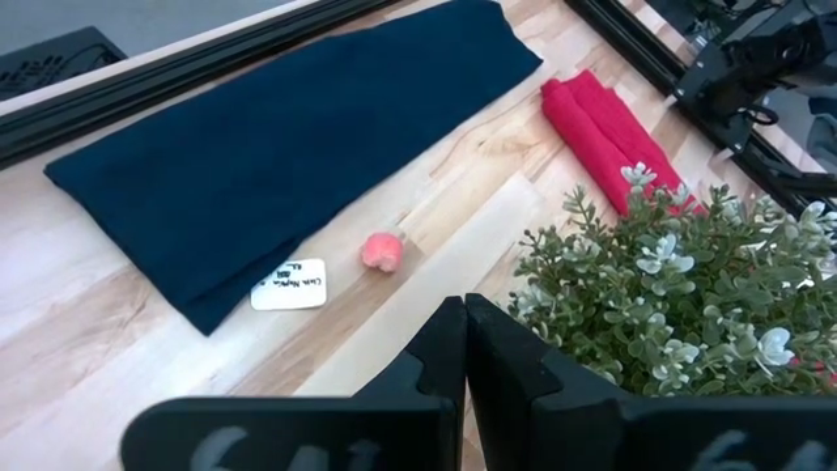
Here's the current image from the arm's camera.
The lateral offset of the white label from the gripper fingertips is 4.1 inches to the left.
